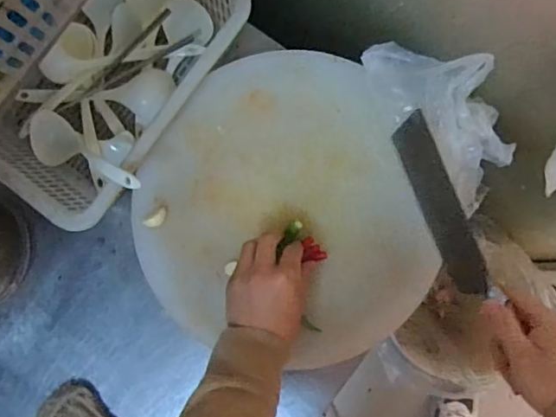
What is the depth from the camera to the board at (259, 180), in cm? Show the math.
Opposite edges: (289, 49), (289, 370)
Actual span parallel to the image plane ≈ 38.2 cm
Apparent span = 370 - 49 = 321 px
Focal length ≈ 530 px
Distance = focal length × actual span / apparent span = 530 × 38.2 / 321 = 63.1 cm
